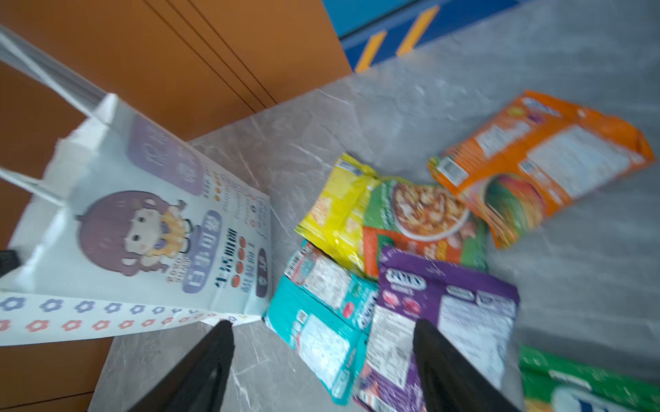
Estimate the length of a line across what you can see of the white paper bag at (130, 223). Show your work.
Real size ≈ 22.1 cm
Endpoints: (120, 100), (139, 331)
Size in the image = √((139 − 120)² + (331 − 100)²) = 232 px
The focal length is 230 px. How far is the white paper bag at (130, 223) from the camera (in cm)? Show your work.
Depth = focal length × real size / size in the image = 230 × 22.1 / 232 = 21.9 cm
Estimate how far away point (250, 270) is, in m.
0.335
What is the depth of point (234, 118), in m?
0.643
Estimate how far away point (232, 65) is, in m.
0.495
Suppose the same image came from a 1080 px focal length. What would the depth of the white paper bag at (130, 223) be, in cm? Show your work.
Depth = focal length × real size / size in the image = 1080 × 22.1 / 232 = 102.9 cm
